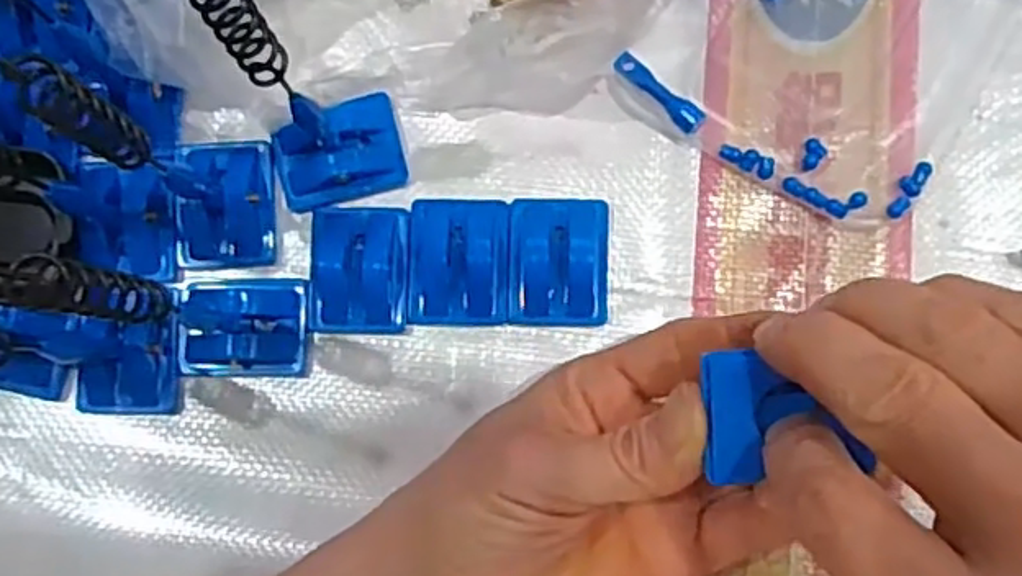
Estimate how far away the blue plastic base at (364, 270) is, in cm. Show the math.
Opposite edges: (359, 207), (358, 333)
Actual size ≈ 4.4 cm
Size in pixels = √((359 - 358)² + (333 - 207)²) = 126 px
Focal length ≈ 930 px
Distance = focal length × actual size / size in pixels = 930 × 4.4 / 126 = 32.5 cm
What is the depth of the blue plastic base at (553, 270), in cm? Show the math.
Opposite edges: (558, 199), (558, 325)
Actual size ≈ 4.4 cm
Size in pixels = 325 - 199 = 126 px
Distance = focal length × actual size / size in pixels = 930 × 4.4 / 126 = 32.5 cm
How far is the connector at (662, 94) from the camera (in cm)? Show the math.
Opposite edges: (618, 56), (699, 127)
Actual size ≈ 3.8 cm
Size in pixels = √((699 - 618)² + (127 - 56)²) = 108 px
Distance = focal length × actual size / size in pixels = 930 × 3.8 / 108 = 32.7 cm
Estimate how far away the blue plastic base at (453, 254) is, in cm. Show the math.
Opposite edges: (459, 200), (459, 325)
Actual size ≈ 4.3 cm
Size in pixels = 325 - 200 = 125 px
Distance = focal length × actual size / size in pixels = 930 × 4.3 / 125 = 32.0 cm
